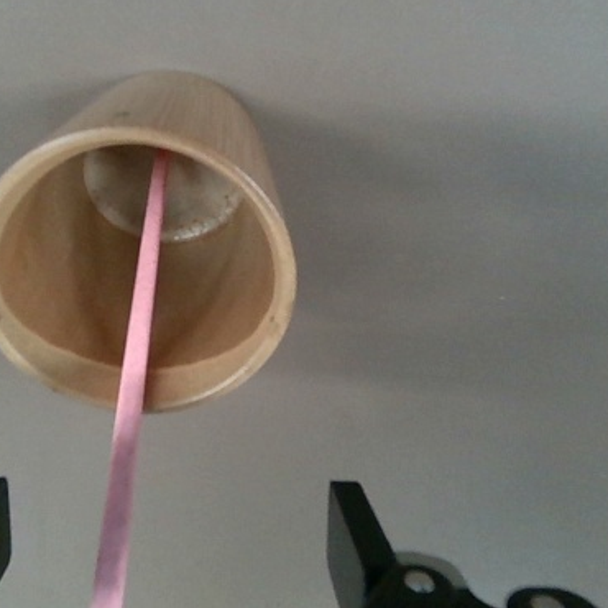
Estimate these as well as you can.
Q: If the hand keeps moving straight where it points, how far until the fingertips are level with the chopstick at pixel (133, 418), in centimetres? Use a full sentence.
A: Along the gripper's pointing direction, the chopstick at pixel (133, 418) lies ahead of the fingertips by 0.7 centimetres.
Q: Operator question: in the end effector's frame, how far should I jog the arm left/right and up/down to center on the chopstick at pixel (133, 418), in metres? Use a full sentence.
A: Aligning the claw with the chopstick at pixel (133, 418) in the end effector's frame takes 0.011 metres to the left and 0.020 metres up.
